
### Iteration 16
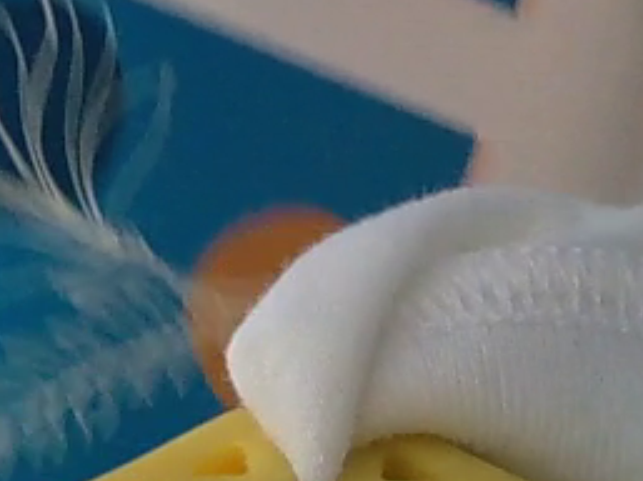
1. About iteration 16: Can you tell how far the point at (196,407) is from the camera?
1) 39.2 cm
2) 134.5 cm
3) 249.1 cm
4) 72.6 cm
4

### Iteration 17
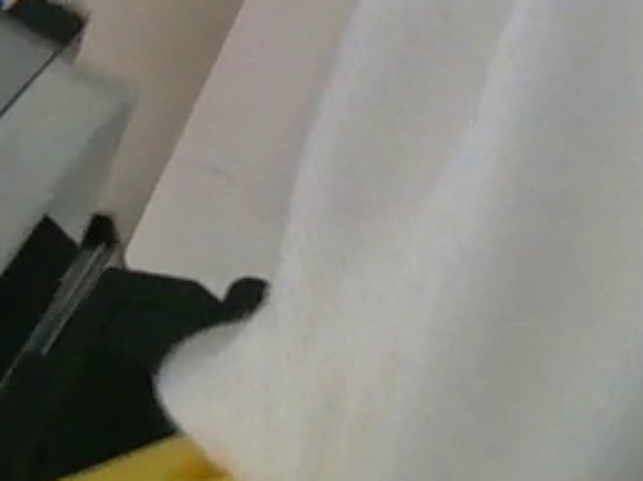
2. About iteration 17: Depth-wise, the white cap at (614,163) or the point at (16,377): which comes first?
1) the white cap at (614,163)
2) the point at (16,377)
1
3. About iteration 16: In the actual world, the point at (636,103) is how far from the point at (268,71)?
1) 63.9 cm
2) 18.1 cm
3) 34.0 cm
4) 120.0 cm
3

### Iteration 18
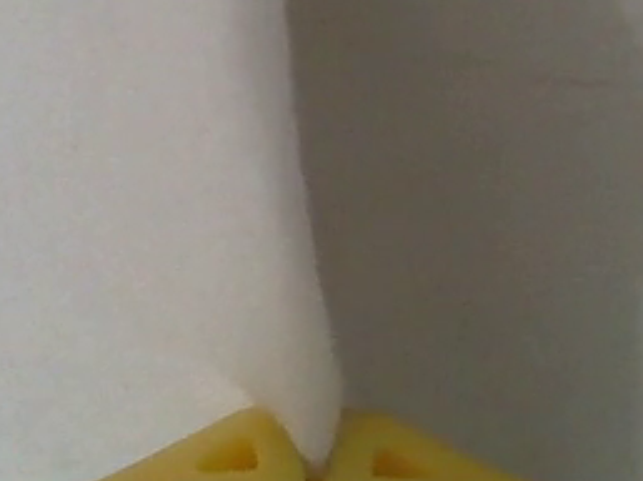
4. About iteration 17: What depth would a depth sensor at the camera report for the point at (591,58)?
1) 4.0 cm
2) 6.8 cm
2
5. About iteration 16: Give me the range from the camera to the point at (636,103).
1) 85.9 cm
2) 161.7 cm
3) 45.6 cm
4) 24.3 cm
1
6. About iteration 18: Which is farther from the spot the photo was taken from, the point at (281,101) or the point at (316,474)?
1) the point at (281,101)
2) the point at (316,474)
1
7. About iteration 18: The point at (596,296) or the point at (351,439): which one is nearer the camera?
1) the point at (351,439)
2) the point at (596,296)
1
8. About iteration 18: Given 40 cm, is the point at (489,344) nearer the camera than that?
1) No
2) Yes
2
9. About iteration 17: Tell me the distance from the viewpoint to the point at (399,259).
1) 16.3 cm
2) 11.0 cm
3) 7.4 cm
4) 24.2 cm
3
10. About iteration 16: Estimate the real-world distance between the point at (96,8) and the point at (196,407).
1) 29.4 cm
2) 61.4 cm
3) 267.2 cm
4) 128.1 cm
1
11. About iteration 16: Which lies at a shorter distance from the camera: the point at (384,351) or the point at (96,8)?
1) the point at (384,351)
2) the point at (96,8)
1
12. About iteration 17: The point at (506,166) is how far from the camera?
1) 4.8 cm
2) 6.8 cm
2
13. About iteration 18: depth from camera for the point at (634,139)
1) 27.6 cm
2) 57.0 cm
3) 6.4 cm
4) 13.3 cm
4
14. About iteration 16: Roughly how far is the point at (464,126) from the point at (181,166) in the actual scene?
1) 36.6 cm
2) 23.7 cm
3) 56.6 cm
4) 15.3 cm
2
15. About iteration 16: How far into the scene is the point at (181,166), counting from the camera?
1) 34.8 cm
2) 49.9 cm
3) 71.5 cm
3
